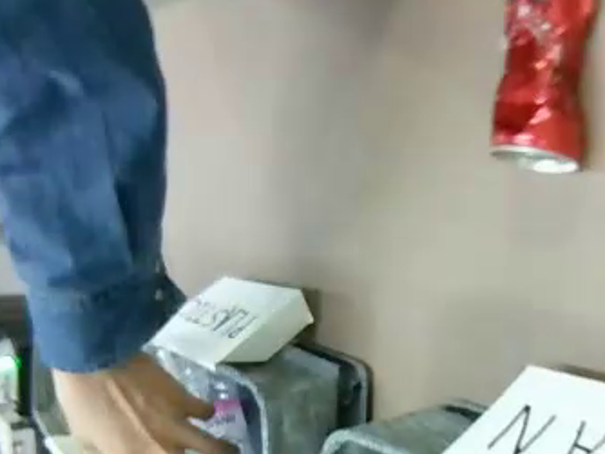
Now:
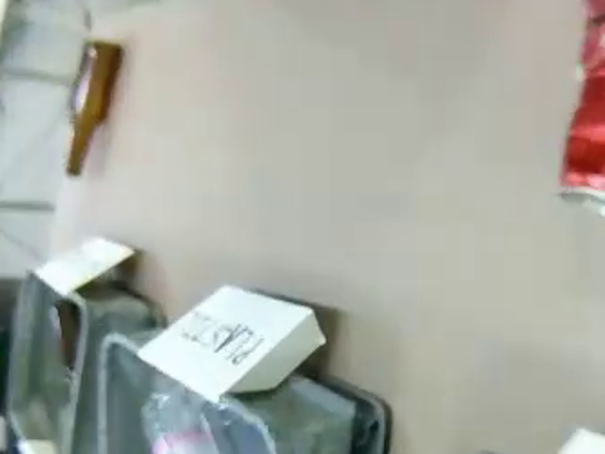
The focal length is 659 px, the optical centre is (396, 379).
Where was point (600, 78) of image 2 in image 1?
[519, 46]
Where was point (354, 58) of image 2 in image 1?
[317, 54]
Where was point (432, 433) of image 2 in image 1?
[407, 385]
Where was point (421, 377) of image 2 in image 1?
[394, 335]
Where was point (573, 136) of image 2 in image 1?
[500, 101]
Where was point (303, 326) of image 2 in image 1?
[292, 305]
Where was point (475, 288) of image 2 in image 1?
[434, 249]
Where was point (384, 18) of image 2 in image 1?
[341, 16]
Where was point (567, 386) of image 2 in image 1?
[520, 329]
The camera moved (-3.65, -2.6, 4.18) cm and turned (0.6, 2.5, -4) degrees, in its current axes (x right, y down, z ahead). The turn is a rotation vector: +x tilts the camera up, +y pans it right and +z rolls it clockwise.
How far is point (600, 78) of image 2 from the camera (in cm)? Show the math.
In image 1: (519, 46)
Lens distortion: too large to triangulate
Depth by eye ≈ 30.2 cm
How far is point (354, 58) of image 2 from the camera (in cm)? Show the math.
In image 1: (317, 54)
Lens distortion: too large to triangulate
Depth by eye ≈ 46.9 cm
